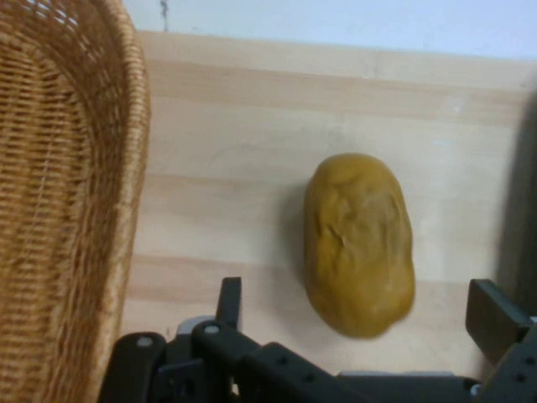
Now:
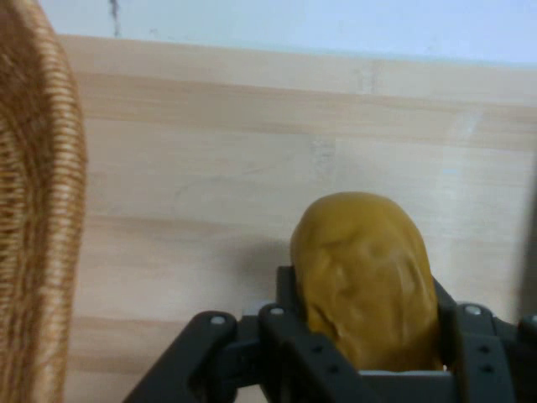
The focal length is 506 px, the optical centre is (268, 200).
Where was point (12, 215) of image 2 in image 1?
[80, 168]
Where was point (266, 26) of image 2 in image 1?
[288, 23]
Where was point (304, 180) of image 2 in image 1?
[317, 148]
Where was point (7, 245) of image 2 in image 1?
[76, 192]
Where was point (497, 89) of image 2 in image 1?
[482, 75]
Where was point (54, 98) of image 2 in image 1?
[131, 65]
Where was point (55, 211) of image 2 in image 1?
[129, 147]
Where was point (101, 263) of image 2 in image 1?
[151, 210]
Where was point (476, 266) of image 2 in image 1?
[461, 220]
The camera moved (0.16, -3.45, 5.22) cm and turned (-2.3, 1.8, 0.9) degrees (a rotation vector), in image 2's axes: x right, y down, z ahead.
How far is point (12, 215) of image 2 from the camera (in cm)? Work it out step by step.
Same point in image 1: (80, 168)
Lens distortion: small
With the camera's turn undone = (80, 168) rotated by (2.3, -1.8, -0.9) degrees = (60, 150)
Shift in y = 150 − 215 = -65 px
Pixels from centre = 150 − 200 = -50 px
Depth = (focal length × move down − pixels from centre × move ahead) ÷ shift = (506 × (-3.45) − (-50) × 5.22) ÷ (-65) = (-1745.7 − (-261)) ÷ (-65) = -1484.7 ÷ (-65) = 22.8 cm
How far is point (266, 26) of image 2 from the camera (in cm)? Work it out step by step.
Same point in image 1: (288, 23)
Lens distortion: small
With the camera's turn undone = (288, 23) rotated by (2.3, -1.8, -0.9) degrees = (269, 0)
Shift in y = 0 − 26 = -26 px
Pixels from centre = 0 − 200 = -200 px
Depth = (focal length × move down − pixels from centre × move ahead) ÷ shift = (506 × (-3.45) − (-200) × 5.22) ÷ (-26) = (-1745.7 − (-1044)) ÷ (-26) = -701.7 ÷ (-26) = 27.0 cm
